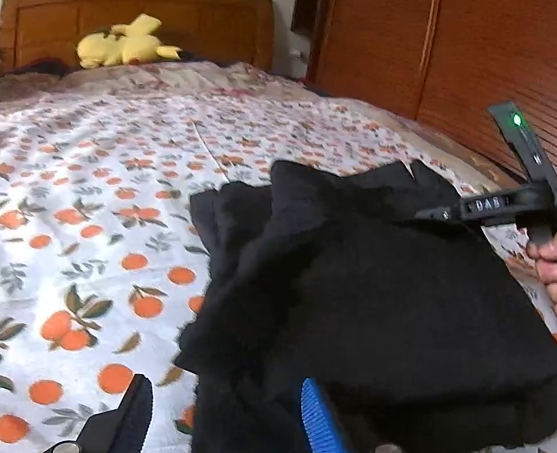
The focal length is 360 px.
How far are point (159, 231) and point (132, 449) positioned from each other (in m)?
0.254

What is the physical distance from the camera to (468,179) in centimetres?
69.4

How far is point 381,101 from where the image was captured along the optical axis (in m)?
1.390

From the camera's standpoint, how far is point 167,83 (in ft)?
4.371

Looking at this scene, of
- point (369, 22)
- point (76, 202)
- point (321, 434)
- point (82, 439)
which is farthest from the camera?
point (369, 22)

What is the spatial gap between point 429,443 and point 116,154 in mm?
523

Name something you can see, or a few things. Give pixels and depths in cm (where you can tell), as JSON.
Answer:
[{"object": "orange-print bedspread", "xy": [11, 276], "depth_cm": 21.8}, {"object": "wooden headboard", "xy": [138, 1], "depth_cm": 148.8}, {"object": "yellow plush toy", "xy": [126, 48], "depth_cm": 139.8}, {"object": "wooden wardrobe", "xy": [489, 40]}, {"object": "black garment", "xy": [374, 310]}]

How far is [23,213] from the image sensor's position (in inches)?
11.70

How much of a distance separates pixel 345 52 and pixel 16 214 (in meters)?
1.625

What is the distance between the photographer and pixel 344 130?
0.910 meters

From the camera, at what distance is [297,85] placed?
162.6cm

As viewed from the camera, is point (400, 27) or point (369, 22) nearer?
point (400, 27)

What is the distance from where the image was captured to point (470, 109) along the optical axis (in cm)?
102.0

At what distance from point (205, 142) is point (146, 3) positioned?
1.482m

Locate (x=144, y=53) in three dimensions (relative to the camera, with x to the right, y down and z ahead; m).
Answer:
(-0.575, -0.833, 1.427)

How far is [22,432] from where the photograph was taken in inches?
4.51

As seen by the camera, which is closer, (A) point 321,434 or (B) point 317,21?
(A) point 321,434

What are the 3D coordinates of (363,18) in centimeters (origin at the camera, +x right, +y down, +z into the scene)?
(42.0, -97.7, 141.1)
